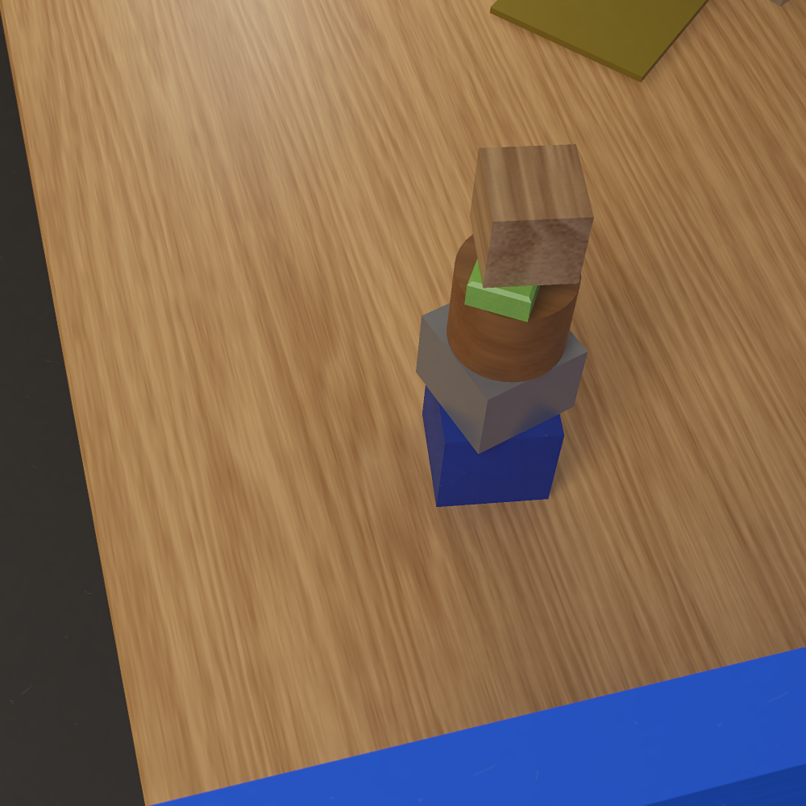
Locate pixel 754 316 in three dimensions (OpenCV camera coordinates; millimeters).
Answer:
(178, -44, 751)

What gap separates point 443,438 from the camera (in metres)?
0.636

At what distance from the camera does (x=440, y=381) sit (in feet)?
2.079

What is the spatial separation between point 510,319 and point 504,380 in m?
0.039

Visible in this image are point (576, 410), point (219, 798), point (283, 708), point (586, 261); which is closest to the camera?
point (219, 798)

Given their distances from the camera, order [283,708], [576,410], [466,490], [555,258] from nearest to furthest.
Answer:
[555,258] < [283,708] < [466,490] < [576,410]

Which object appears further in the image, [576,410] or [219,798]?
[576,410]

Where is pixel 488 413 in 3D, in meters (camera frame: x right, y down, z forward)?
(0.035, 0.004, 0.608)

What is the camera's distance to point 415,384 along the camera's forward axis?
2.345 feet

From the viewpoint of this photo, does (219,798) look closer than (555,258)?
Yes

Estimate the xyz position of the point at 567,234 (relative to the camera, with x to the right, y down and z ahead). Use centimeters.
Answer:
(6.0, -6.1, 54.1)

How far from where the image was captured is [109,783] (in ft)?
4.049

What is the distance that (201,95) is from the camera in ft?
2.699

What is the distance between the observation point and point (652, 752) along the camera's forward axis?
0.249 metres

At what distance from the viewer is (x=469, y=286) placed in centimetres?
56.3

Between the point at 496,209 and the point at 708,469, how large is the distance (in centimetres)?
22.0

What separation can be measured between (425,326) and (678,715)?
0.382m

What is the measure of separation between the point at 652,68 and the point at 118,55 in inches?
12.02

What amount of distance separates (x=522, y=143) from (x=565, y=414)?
183 mm

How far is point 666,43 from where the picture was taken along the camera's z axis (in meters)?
0.862

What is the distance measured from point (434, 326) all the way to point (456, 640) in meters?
0.136

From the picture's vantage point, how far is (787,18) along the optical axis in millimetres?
888

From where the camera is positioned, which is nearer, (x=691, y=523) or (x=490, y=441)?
(x=490, y=441)
